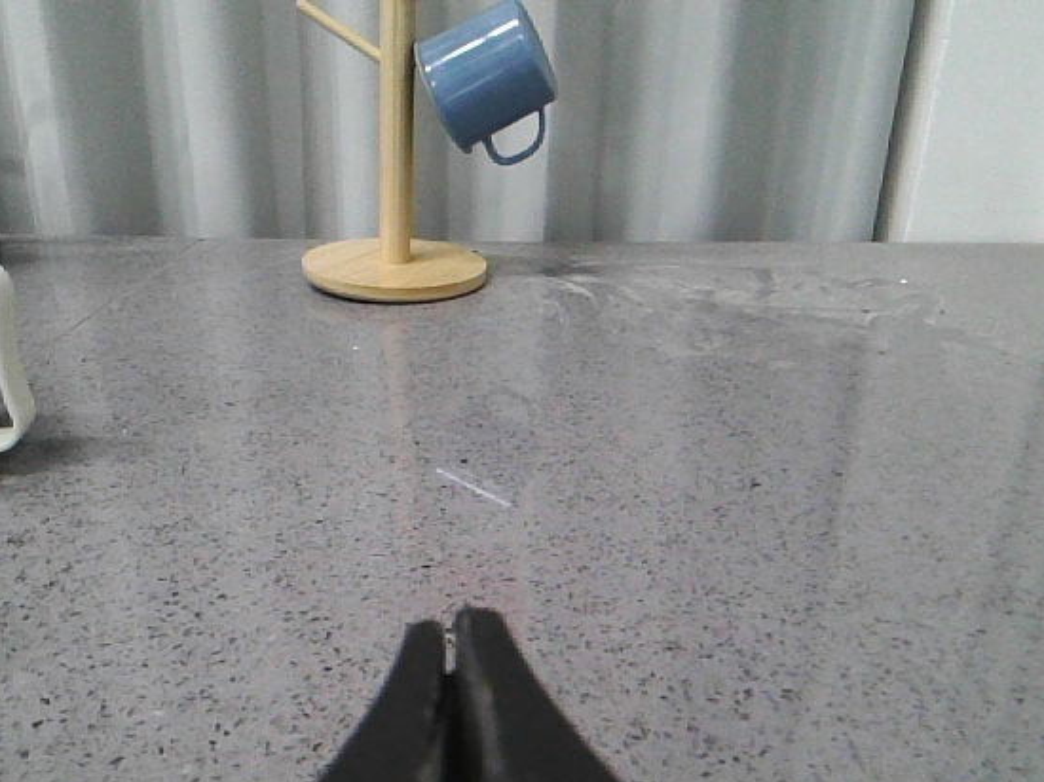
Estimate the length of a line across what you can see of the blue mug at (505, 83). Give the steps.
Actual size ≈ 7.0 cm
Edges: (439, 117), (548, 63)
Size in pixels = √((548 - 439)² + (117 - 63)²) = 122 px
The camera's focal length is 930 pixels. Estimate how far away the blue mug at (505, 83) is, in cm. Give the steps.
Depth = focal length × actual size / size in pixels = 930 × 7.0 / 122 = 53.4 cm
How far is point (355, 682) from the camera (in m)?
0.25
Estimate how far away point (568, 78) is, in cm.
73.4
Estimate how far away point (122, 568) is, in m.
0.31
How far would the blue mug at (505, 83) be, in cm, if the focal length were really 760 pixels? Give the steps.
Depth = focal length × actual size / size in pixels = 760 × 7.0 / 122 = 43.6 cm
